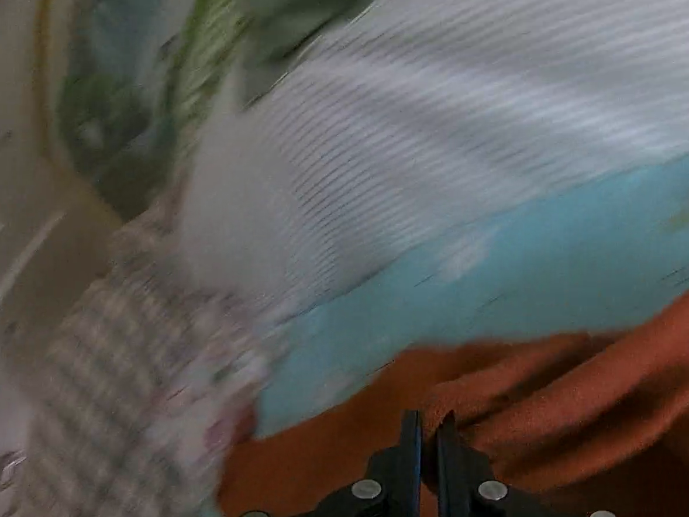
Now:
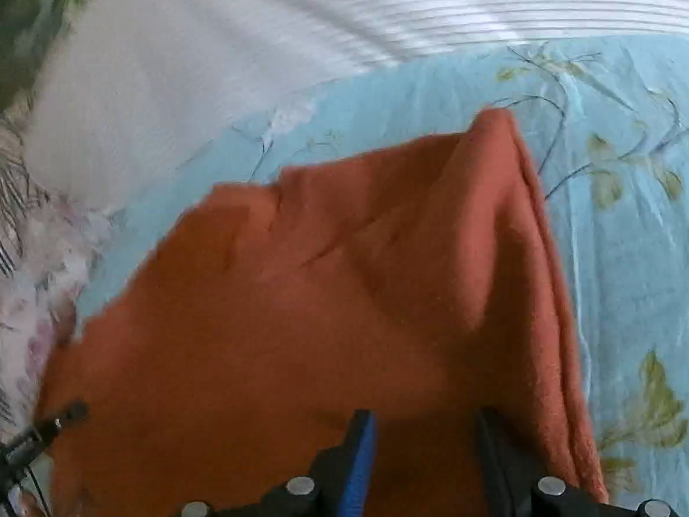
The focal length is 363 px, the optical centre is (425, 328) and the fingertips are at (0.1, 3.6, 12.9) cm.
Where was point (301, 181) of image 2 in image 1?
[504, 351]
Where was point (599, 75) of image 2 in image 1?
out of view
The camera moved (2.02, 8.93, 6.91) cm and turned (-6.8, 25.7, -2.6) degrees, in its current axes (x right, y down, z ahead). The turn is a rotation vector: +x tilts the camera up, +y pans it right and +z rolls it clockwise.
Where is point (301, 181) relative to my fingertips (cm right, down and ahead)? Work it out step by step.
In image 1: (504, 351)
Lens distortion: too large to triangulate
Depth ≈ 22.2 cm
Right of the camera ≈ -8.4 cm
Down from the camera ≈ -10.0 cm
Offset = (right, down, depth) - fingertips = (-8.4, -10.0, 22.2) - (0.1, 3.6, 12.9) = (-8.5, -13.6, 9.3) cm
Between the fingers? no
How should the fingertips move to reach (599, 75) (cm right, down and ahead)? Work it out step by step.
In image 1: out of view, so can't triangulate
Depth ≈ 17.8 cm
Right of the camera ≈ 11.7 cm
Down from the camera ≈ -17.0 cm
Offset = (right, down, depth) - fingertips = (11.7, -17.0, 17.8) - (0.1, 3.6, 12.9) = (11.6, -20.6, 4.9) cm
Between the fingers? no
